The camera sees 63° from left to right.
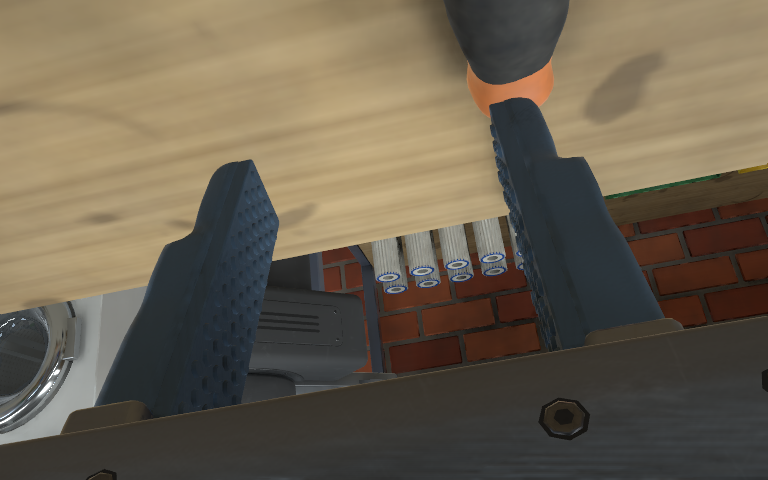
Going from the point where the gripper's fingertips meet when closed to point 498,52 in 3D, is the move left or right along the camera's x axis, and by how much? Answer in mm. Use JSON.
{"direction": "right", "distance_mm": 31}

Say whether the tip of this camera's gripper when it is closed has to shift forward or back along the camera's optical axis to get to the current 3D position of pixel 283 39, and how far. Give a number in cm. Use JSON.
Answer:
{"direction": "forward", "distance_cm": 3.8}

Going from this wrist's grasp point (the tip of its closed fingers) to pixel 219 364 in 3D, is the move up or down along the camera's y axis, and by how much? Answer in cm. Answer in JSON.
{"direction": "down", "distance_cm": 4.0}

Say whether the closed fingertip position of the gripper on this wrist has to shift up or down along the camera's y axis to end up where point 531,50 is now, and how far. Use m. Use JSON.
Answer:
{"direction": "up", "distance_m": 0.032}

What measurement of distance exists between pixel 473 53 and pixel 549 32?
0.020 metres

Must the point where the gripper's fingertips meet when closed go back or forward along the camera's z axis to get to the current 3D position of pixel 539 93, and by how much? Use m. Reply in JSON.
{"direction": "forward", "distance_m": 0.040}

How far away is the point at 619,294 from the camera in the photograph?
8.8cm

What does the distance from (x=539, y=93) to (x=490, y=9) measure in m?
0.052

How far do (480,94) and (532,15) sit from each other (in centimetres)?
4.3

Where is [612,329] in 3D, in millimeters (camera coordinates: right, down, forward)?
(30, 12, 82)

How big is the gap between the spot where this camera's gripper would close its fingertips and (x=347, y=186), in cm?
12.6

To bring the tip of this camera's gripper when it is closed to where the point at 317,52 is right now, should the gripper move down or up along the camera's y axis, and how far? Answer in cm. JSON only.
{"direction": "up", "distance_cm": 4.1}

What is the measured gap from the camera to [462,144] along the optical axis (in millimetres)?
258

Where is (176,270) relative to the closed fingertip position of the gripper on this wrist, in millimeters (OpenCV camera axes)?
(-38, 24, -33)

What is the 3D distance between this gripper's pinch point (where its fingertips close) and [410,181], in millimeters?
128

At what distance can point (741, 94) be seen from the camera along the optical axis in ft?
0.812

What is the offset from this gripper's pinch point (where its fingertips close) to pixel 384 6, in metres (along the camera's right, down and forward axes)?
(0.002, -0.050, 0.031)

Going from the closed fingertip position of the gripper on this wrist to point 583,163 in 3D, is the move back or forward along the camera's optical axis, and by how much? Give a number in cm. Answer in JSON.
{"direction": "back", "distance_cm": 3.8}

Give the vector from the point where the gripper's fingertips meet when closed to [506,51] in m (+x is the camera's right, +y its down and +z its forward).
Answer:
(0.034, -0.031, 0.011)

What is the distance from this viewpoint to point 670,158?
0.289 m
